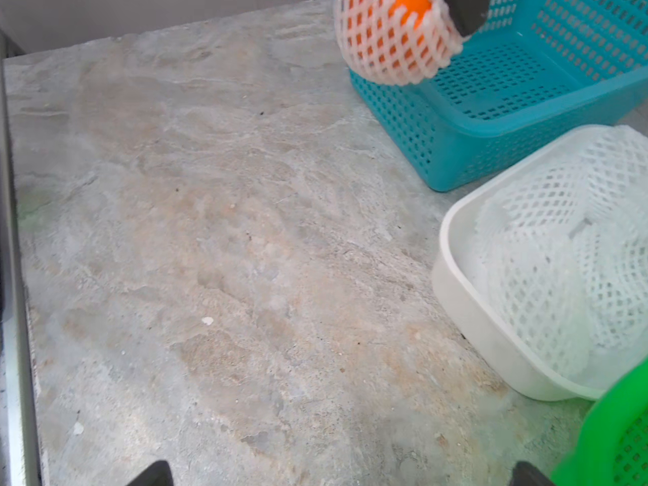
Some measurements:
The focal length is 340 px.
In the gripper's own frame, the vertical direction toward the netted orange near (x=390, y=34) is up.
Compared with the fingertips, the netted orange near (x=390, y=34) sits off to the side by 2.6 centimetres to the right.
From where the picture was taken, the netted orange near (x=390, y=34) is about 17.3 centimetres away.
